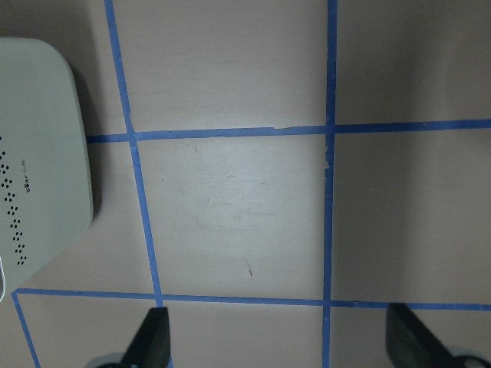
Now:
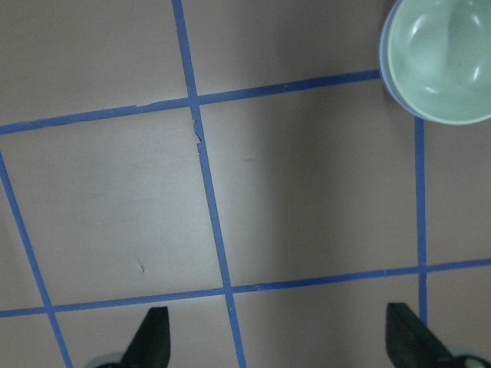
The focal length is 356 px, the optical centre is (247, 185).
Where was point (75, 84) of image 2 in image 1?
[220, 102]
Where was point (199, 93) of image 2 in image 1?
[336, 123]
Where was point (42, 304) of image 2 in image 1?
[153, 291]
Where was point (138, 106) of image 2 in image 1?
[275, 128]
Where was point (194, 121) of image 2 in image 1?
[327, 148]
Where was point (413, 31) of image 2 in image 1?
out of view
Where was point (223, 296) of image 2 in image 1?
[321, 307]
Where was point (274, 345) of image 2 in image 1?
[360, 356]
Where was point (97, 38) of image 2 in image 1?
[249, 62]
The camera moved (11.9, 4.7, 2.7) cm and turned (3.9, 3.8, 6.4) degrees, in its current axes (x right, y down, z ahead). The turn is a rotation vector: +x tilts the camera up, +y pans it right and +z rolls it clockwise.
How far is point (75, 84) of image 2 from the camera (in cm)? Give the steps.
In image 1: (220, 102)
Lens distortion: small
Without the rotation = (220, 102) rotated by (-3.9, -3.8, -6.4) degrees = (189, 131)
Disparity in x = 189 - 75 = 114 px
Pixels from centre = 189 - 247 = -58 px
Depth = (focal length · move right - pixels from centre · move ahead) / disparity = (356 · 11.9 - (-58) · 2.7) / 114 = (4236.4 - (-156.6)) / 114 = 4393 / 114 = 38.5 cm
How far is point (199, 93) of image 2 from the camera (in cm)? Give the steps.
In image 1: (336, 123)
Lens distortion: small
Without the rotation = (336, 123) rotated by (-3.9, -3.8, -6.4) degrees = (305, 140)
Disparity in x = 305 - 199 = 106 px
Pixels from centre = 305 - 247 = 58 px
Depth = (focal length · move right - pixels from centre · move ahead) / disparity = (356 · 11.9 - 58 · 2.7) / 106 = (4236.4 - 156.6) / 106 = 4079.8 / 106 = 38.5 cm
